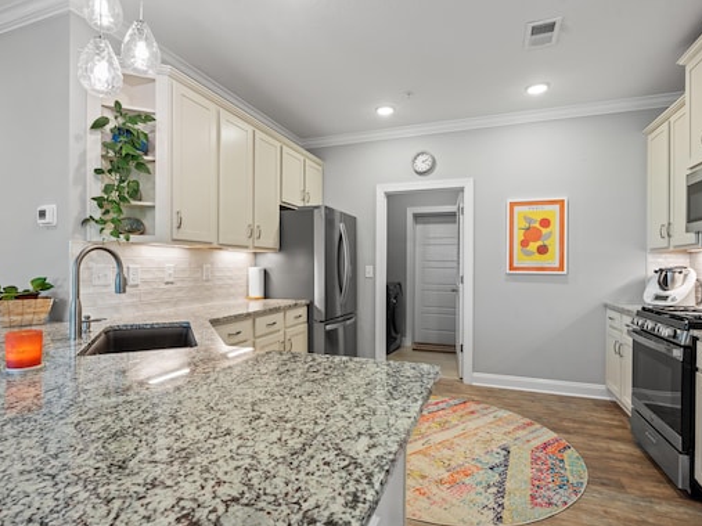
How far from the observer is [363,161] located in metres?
4.24

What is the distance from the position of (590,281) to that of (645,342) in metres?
1.26

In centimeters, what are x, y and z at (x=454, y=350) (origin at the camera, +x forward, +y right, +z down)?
(557, 146, 124)

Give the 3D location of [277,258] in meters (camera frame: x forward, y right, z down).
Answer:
(3.55, -0.66, -0.04)

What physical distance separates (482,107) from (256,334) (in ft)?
9.03

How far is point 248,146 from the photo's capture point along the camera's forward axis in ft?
10.2

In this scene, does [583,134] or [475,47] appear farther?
[583,134]

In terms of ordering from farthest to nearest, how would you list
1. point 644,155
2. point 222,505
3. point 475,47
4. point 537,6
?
1. point 644,155
2. point 475,47
3. point 537,6
4. point 222,505

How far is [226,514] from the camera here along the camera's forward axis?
0.42 meters

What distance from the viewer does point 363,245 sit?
13.8 ft

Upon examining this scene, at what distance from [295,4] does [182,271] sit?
6.16 feet

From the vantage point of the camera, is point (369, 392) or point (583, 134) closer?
point (369, 392)

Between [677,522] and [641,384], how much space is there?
794 millimetres

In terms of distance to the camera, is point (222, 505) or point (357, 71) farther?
point (357, 71)

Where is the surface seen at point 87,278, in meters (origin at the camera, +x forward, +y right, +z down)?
(2.15, -1.45, 0.09)

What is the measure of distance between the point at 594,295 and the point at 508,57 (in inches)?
83.3

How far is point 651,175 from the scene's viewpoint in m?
3.25

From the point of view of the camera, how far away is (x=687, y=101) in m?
2.53

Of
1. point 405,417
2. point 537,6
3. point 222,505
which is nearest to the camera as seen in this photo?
point 222,505

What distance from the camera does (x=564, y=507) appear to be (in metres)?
1.89

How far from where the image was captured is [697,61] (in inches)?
94.4

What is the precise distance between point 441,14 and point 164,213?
1.97 metres

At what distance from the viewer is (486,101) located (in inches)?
136
